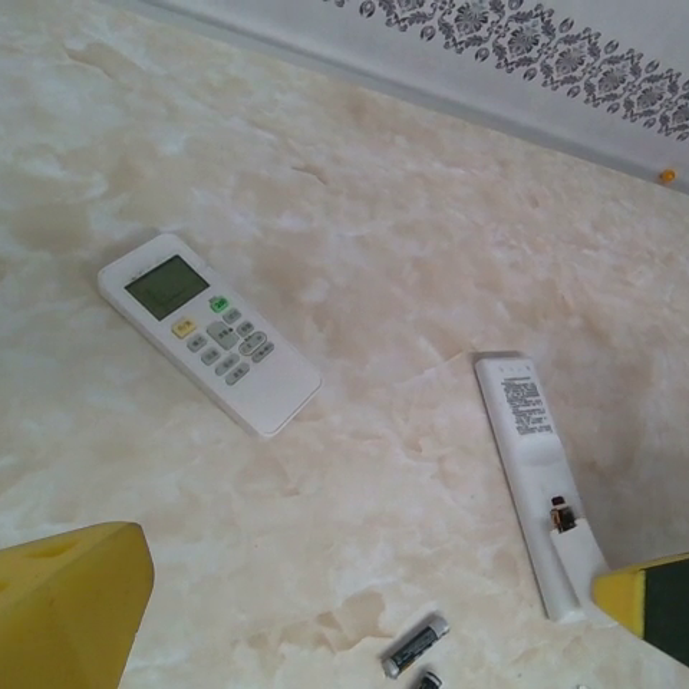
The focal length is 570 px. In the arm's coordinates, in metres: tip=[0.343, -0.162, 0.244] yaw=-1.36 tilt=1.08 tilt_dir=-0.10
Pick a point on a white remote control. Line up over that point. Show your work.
White remote control: at (185, 309)
Spot straight below the gripper: (189, 636)
Error right in the image: about -0.039 m
Error up in the image: about 0.164 m
Image right, in the arm's axes = (cos(yaw), sin(yaw)) = (cos(-1.36), sin(-1.36)) = (0.209, -0.978)
Image up, in the arm's axes = (-sin(yaw), cos(yaw)) = (0.978, 0.209)
Move = error right * image right + error up * image up = -0.039 * (0.209, -0.978) + 0.164 * (0.978, 0.209) = (0.152, 0.072) m
Goal = tip + move = (0.343, -0.162) + (0.152, 0.072) = (0.495, -0.090) m
Length of the move = sqrt(0.152^2 + 0.072^2) = 0.168 m
Already lined up (within 0.02 m)? 0.168 >= 0.02, so no
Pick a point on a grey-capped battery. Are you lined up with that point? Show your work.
Grey-capped battery: at (402, 659)
Spot straight below the gripper: (189, 636)
Error right in the image: about 0.109 m
Error up in the image: about -0.006 m
Image right, in the arm's axes = (cos(yaw), sin(yaw)) = (cos(-1.36), sin(-1.36)) = (0.209, -0.978)
Image up, in the arm's axes = (-sin(yaw), cos(yaw)) = (0.978, 0.209)
Move = error right * image right + error up * image up = 0.109 * (0.209, -0.978) + (-0.006) * (0.978, 0.209) = (0.017, -0.108) m
Goal = tip + move = (0.343, -0.162) + (0.017, -0.108) = (0.360, -0.270) m
Length of the move = sqrt(0.017^2 + (-0.108)^2) = 0.109 m
Lined up (within 0.02 m)? 0.109 >= 0.02, so no
